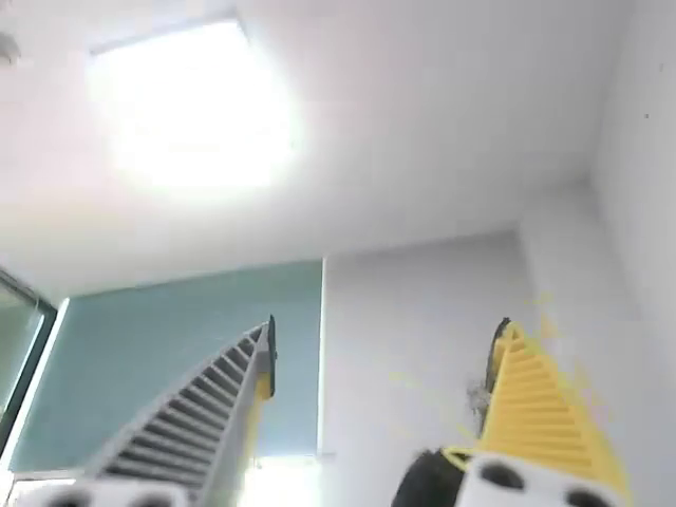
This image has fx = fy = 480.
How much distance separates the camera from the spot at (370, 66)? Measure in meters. 1.038 m from the camera.
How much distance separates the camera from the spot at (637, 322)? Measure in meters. 1.100 m from the camera.
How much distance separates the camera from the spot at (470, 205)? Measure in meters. 1.391 m from the camera.
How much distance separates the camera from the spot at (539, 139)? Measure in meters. 1.195 m from the camera.
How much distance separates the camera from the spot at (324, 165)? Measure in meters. 1.279 m from the camera.
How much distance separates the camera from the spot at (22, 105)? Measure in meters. 1.129 m from the camera.
